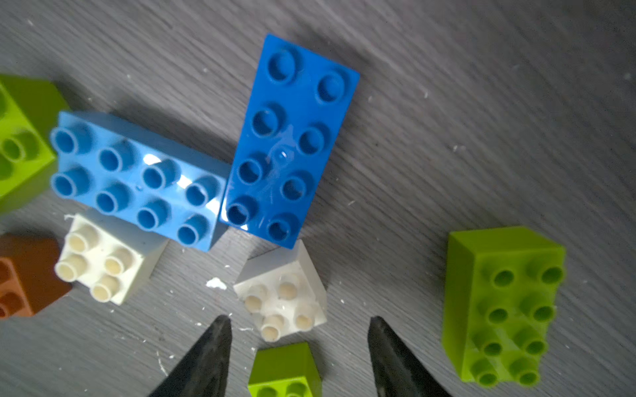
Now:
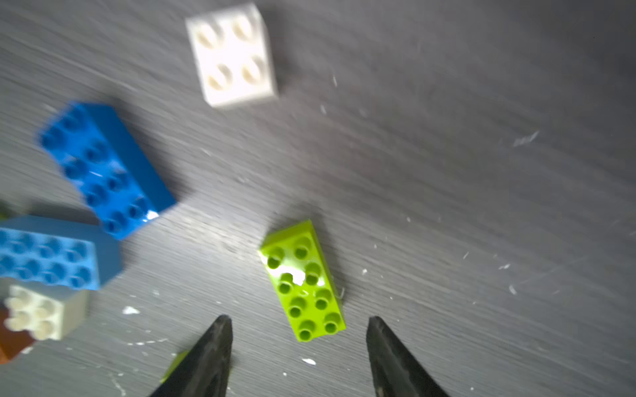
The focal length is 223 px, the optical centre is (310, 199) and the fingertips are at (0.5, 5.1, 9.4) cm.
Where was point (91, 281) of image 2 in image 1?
[203, 237]
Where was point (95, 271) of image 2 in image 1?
[212, 225]
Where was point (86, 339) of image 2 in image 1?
[141, 305]
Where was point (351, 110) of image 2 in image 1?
out of view
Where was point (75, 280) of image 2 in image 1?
[183, 232]
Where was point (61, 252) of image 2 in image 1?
[174, 185]
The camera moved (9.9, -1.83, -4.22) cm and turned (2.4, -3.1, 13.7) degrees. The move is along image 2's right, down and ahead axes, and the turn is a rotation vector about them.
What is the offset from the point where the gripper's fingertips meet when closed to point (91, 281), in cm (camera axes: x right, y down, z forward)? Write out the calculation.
Same point in image 1: (203, 237)
Lens distortion: small
With the camera's turn undone = (203, 237) rotated by (-2.4, 3.1, -13.7) degrees = (229, 268)
Shift in x = 229 − 91 = 138 px
Pixels from centre = 229 − 310 = -81 px
Depth = (focal length × move right − pixels from centre × move ahead) ÷ shift = (223 × 9.9 − (-81) × (-4.22)) ÷ 138 = (2207.7 − 341.82) ÷ 138 = 1865.88 ÷ 138 = 13.5 cm
Right of the camera ≈ -13.3 cm
Down from the camera ≈ 4.7 cm
From the fingertips = (right, down, depth) − fingertips = (-13.3, 4.7, 13.5) − (0.5, 5.1, 9.4) = (-13.8, -0.4, 4.1) cm
Would closing now pinch that exact spot? no
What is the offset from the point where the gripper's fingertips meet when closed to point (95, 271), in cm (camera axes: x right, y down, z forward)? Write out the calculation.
Same point in image 1: (212, 225)
Lens distortion: small
With the camera's turn undone = (212, 225) rotated by (-2.4, 3.1, -13.7) degrees = (235, 255)
Shift in x = 235 − 95 = 140 px
Pixels from centre = 235 − 310 = -75 px
Depth = (focal length × move right − pixels from centre × move ahead) ÷ shift = (223 × 9.9 − (-75) × (-4.22)) ÷ 140 = (2207.7 − 316.5) ÷ 140 = 1891.2 ÷ 140 = 13.5 cm
Right of the camera ≈ -13.1 cm
Down from the camera ≈ 4.1 cm
From the fingertips = (right, down, depth) − fingertips = (-13.1, 4.1, 13.5) − (0.5, 5.1, 9.4) = (-13.6, -1.0, 4.1) cm
Would closing now pinch that exact spot? no
